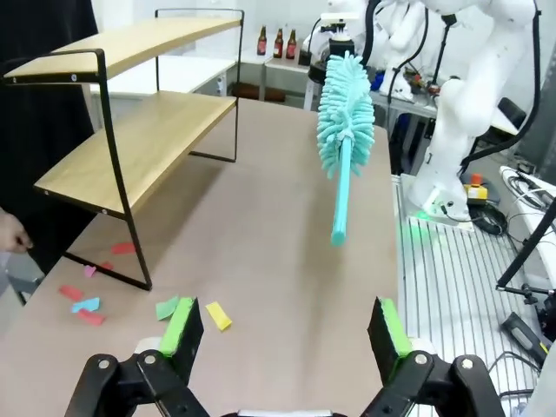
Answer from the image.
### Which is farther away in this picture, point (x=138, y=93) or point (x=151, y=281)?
point (x=138, y=93)

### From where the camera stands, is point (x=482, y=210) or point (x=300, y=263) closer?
point (x=300, y=263)

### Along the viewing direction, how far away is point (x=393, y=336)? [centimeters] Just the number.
11.0

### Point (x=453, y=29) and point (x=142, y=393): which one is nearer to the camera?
point (x=142, y=393)

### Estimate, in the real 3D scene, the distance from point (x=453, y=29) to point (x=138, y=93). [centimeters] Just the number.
329.6

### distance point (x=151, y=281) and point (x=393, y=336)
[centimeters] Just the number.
45.0

